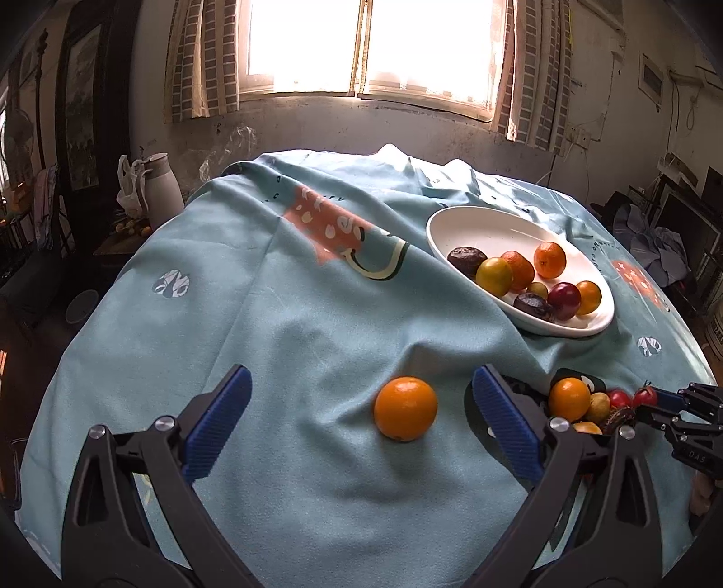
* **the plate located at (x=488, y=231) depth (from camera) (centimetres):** 36.6
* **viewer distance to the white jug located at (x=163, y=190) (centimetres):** 65.7
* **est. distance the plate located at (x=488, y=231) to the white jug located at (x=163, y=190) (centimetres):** 87.2
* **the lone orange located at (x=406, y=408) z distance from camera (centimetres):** 14.2
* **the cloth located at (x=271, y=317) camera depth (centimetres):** 20.6
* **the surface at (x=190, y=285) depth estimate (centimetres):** 21.8
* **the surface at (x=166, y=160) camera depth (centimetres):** 64.8
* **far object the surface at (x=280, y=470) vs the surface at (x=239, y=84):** surface at (x=239, y=84)
